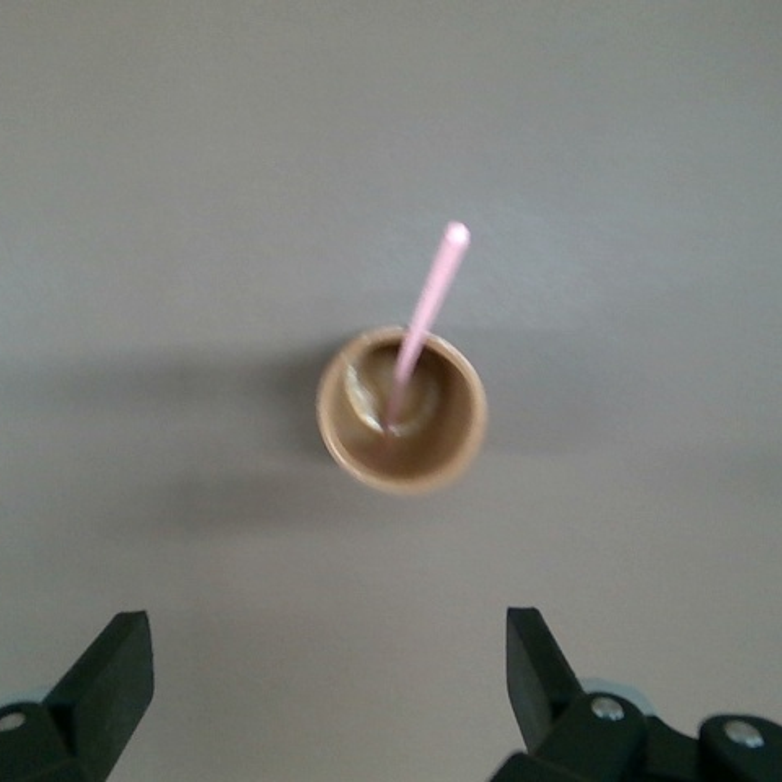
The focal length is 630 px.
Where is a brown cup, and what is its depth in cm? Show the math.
Location: (455, 430)
Edges: (320, 383), (482, 438)
Apparent size = sqrt((482 - 320)^2 + (438 - 383)^2) = 171 px
True size ≈ 8.8 cm
Distance = focal length * true size / apparent size = 630 * 8.8 / 171 = 32.4 cm
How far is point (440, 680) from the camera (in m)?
0.46
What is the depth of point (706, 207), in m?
0.42
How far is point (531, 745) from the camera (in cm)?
12.0
